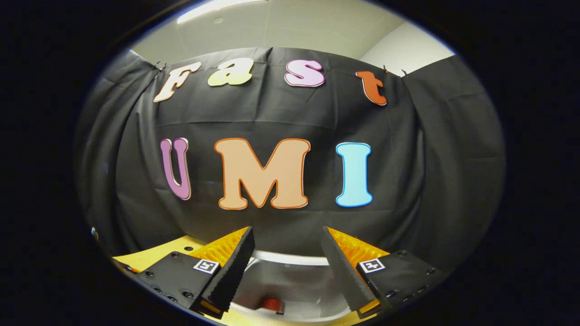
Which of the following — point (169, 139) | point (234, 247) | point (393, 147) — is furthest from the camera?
point (393, 147)

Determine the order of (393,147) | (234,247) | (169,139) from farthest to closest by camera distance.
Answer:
1. (393,147)
2. (169,139)
3. (234,247)

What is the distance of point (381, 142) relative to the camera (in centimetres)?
55.9

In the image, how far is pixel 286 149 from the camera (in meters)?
0.511

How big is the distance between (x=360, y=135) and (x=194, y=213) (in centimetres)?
84.8

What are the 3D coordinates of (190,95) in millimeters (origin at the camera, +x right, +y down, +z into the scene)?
(-470, -392, 488)

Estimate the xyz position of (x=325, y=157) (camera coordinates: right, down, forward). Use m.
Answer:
(0.142, -0.043, 0.548)

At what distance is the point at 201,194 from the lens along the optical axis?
518mm

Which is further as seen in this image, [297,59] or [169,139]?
[297,59]

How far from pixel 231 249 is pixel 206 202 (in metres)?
0.536

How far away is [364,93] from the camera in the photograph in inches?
22.32

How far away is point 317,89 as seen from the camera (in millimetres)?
542

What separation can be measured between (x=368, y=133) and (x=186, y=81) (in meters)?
0.975

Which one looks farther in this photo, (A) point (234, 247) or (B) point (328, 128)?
(B) point (328, 128)

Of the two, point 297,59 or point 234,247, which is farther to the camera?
point 297,59

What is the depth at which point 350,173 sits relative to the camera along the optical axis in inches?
21.71

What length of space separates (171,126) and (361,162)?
0.873 meters

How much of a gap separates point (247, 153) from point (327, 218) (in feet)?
1.424

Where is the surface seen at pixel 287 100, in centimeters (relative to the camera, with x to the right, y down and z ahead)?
(-0.5, -30.7, 52.5)

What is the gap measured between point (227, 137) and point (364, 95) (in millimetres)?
669

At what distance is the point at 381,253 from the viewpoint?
7.4cm

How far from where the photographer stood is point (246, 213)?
1.764 ft

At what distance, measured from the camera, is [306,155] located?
528 millimetres
